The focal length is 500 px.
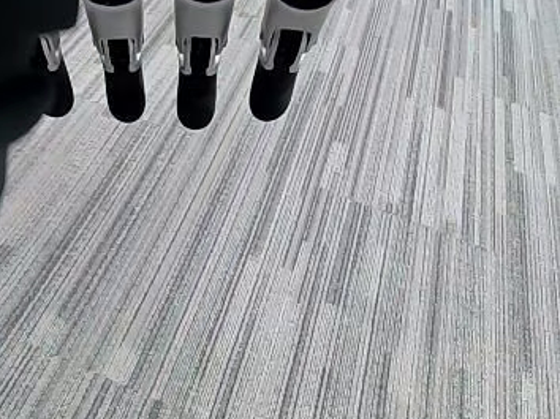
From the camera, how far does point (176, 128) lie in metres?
0.894

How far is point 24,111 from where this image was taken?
0.057 meters

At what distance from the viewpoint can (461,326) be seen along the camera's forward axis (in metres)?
0.798

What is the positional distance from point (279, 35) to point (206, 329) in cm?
57.2

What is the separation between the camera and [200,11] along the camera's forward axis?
0.157 meters

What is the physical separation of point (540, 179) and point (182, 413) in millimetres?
822

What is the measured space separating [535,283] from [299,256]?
0.384 meters

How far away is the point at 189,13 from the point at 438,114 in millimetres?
1033

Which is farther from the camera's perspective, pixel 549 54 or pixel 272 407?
pixel 549 54

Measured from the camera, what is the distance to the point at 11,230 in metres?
0.657

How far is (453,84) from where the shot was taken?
121.3cm

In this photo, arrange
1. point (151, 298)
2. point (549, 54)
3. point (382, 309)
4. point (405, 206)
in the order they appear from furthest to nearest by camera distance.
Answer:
point (549, 54)
point (405, 206)
point (382, 309)
point (151, 298)

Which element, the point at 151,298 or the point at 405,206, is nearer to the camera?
the point at 151,298

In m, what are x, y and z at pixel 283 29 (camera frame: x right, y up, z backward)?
(0.000, 0.044, -0.130)

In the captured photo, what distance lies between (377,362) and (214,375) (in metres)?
0.230

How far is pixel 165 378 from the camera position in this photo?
595mm

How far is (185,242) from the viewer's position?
74.1cm

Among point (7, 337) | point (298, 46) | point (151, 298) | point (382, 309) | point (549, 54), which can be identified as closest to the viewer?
point (298, 46)

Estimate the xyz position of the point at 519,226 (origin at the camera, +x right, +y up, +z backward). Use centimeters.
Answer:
(39.9, -3.5, -97.3)

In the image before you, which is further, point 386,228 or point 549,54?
point 549,54

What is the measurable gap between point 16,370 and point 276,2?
1.884 feet

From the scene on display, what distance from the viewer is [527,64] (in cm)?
134.0

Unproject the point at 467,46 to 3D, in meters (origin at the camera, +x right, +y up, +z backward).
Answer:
(0.420, 0.374, -1.334)
